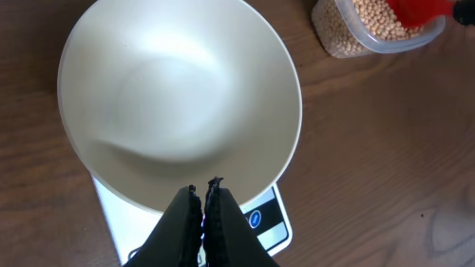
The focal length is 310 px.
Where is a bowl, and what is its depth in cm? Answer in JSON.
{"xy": [179, 86], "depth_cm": 27.4}
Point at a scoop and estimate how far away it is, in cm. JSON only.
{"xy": [419, 3], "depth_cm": 34.9}
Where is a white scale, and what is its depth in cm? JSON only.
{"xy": [132, 221], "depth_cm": 24.2}
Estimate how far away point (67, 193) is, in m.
0.25
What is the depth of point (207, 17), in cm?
25.2
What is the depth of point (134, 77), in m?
0.26
